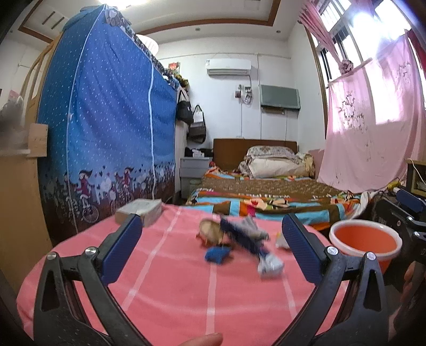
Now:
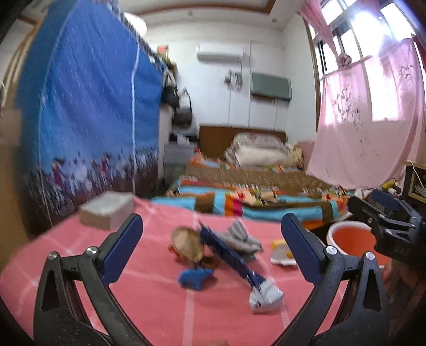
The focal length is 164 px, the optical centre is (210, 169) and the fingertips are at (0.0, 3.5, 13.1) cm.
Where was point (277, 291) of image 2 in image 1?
[278, 261]
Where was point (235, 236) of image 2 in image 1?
[247, 225]
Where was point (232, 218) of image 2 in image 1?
[245, 217]
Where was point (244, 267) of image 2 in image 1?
[253, 244]
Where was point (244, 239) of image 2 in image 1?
[254, 228]
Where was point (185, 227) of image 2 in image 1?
[209, 219]
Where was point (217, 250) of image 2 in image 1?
[233, 235]
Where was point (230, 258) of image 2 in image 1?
[243, 240]
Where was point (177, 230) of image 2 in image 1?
[203, 221]
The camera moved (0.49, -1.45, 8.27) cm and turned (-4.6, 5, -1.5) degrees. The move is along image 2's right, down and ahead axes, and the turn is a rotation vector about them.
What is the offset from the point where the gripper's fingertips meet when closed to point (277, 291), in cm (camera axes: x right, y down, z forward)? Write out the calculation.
Same point in image 1: (278, 261)
Lens distortion: too large to triangulate
Estimated depth ≈ 13.3 cm
Right of the camera ≈ 7.4 cm
Down from the camera ≈ 13.5 cm
Offset = (right, down, depth) - fingertips = (7.4, 13.5, 13.3) - (0.0, 3.5, 13.1) = (7.4, 10.0, 0.2) cm
Between the fingers? no
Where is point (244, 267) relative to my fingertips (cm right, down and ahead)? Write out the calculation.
Same point in image 1: (253, 244)
Lens distortion: too large to triangulate
Estimated depth ≈ 16.7 cm
Right of the camera ≈ 4.0 cm
Down from the camera ≈ 11.6 cm
Offset = (right, down, depth) - fingertips = (4.0, 11.6, 16.7) - (0.0, 3.5, 13.1) = (4.0, 8.1, 3.6) cm
Between the fingers? no
